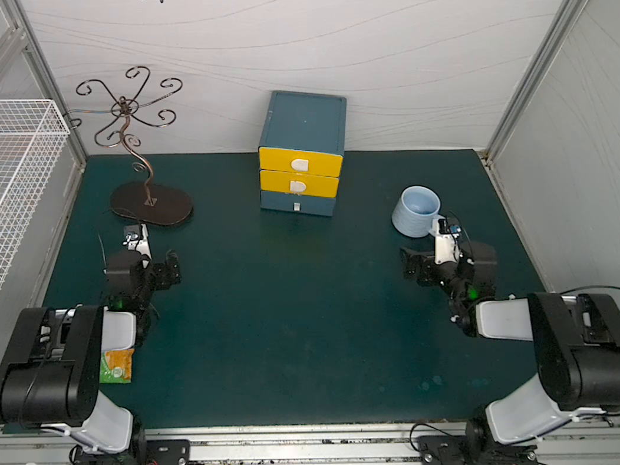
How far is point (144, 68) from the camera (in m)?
0.951
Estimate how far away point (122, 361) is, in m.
0.846
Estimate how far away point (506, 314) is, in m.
0.631
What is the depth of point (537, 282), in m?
0.997
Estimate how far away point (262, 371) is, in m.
0.853
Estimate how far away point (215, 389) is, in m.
0.839
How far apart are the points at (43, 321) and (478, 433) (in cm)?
65.4
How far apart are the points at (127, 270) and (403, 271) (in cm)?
54.8
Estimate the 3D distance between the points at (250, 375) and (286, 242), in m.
0.359
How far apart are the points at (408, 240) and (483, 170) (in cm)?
34.2
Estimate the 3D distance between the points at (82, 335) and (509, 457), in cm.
68.5
